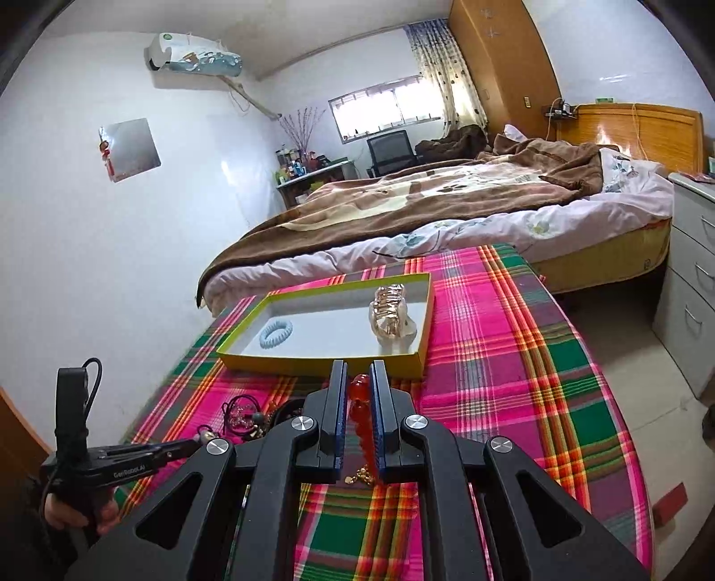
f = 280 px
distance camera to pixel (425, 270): 42.9 cm.
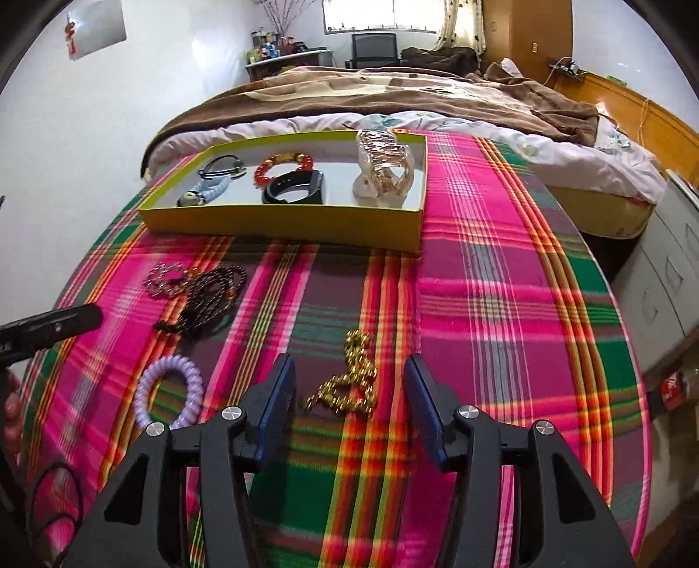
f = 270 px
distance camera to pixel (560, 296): 14.1 cm.
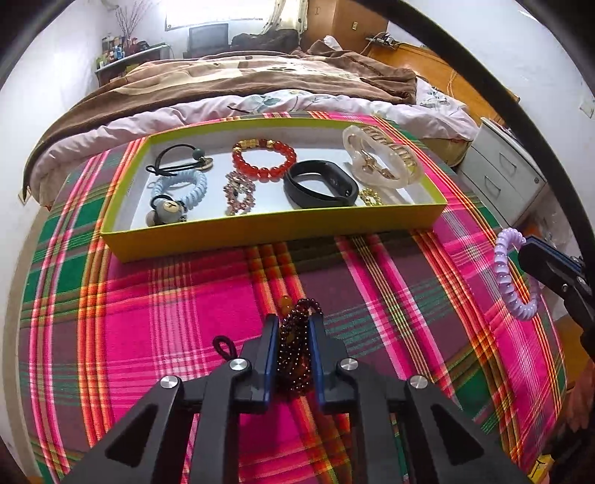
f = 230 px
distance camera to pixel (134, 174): 16.5 cm.
